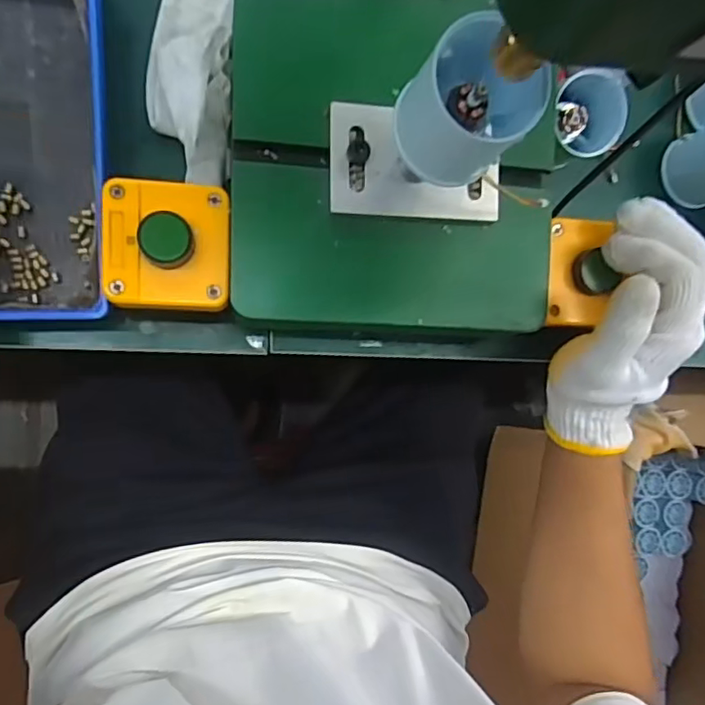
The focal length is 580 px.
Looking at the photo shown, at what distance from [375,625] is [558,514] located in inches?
6.38

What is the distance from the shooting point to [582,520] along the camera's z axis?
425 millimetres

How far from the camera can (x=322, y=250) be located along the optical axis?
0.338 m

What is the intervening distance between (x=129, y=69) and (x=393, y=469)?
0.396 meters

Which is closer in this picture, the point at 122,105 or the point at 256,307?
the point at 256,307

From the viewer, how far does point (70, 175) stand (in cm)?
36.6

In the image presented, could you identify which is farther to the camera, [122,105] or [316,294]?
[122,105]

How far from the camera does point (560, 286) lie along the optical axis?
37.9 cm

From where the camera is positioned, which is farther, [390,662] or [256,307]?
[390,662]

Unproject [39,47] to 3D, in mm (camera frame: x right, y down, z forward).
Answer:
(-188, -182, 366)

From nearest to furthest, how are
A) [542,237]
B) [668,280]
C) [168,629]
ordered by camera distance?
1. [668,280]
2. [542,237]
3. [168,629]

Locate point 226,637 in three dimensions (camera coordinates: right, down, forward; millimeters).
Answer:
(-91, 208, 404)

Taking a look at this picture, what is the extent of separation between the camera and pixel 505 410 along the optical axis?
88.5 centimetres

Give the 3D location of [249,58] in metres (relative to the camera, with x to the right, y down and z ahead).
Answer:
(-0.057, -0.161, 0.336)

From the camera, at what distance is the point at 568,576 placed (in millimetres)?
429

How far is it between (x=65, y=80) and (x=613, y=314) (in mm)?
355

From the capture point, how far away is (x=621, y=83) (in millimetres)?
398

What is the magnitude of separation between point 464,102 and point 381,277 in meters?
0.112

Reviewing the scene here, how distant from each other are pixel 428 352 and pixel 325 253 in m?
0.122

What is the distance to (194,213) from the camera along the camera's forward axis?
32.9cm

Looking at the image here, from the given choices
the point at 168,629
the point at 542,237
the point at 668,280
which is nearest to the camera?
the point at 668,280

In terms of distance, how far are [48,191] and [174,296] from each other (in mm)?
116

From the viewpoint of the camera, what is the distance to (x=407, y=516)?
0.560 meters
